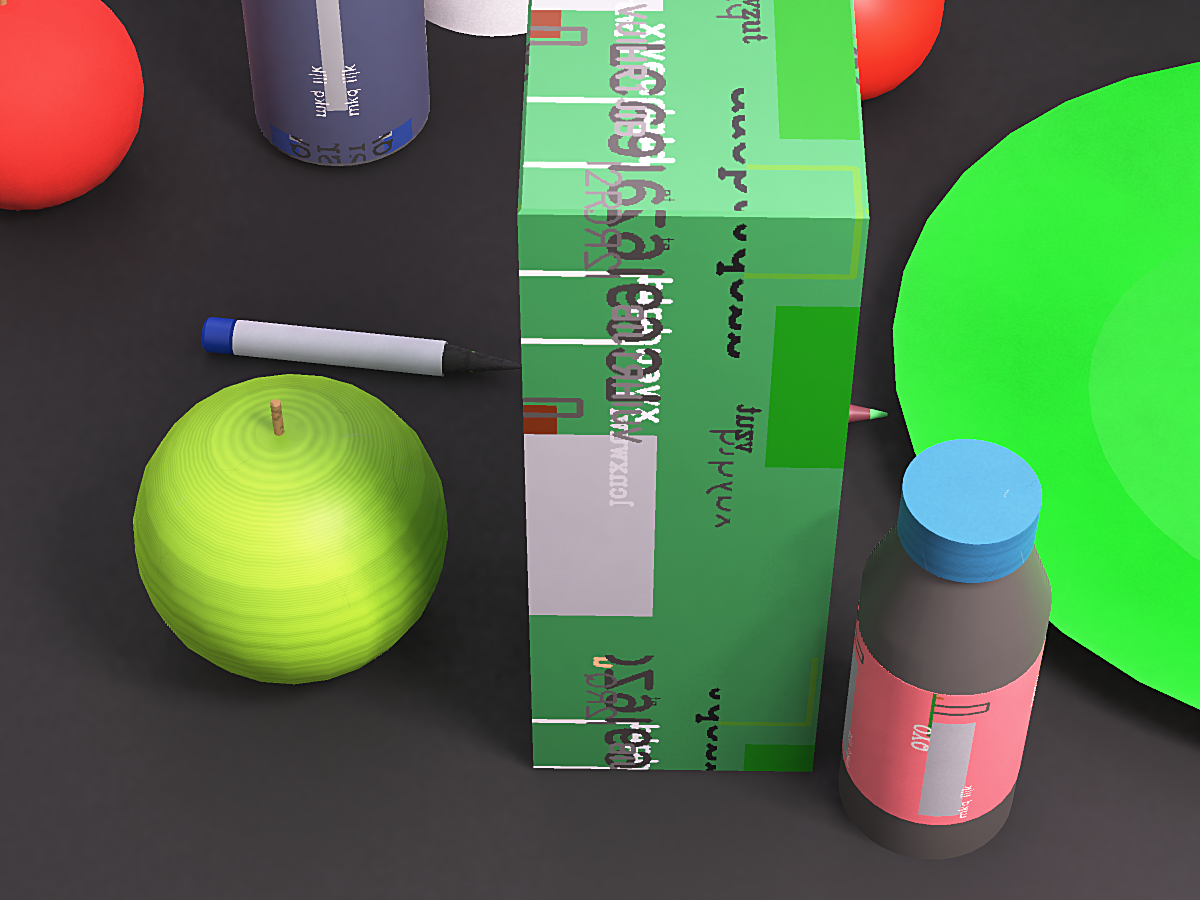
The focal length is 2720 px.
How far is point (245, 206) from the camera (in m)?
0.81
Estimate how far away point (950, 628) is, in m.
0.59
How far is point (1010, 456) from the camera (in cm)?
59.3
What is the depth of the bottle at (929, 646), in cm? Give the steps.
Real span ~ 4.2 cm
Edges: (855, 637), (1040, 661)
Span in the image = sqrt((1040 - 855)**2 + (661 - 637)**2) = 187 px
Depth = focal length * real span / span in the image = 2720 * 4.2 / 187 = 61.1 cm
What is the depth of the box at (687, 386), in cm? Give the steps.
Real span ~ 6.9 cm
Edges: (522, 386), (851, 386)
Span in the image = 851 - 522 = 329 px
Depth = focal length * real span / span in the image = 2720 * 6.9 / 329 = 57.0 cm
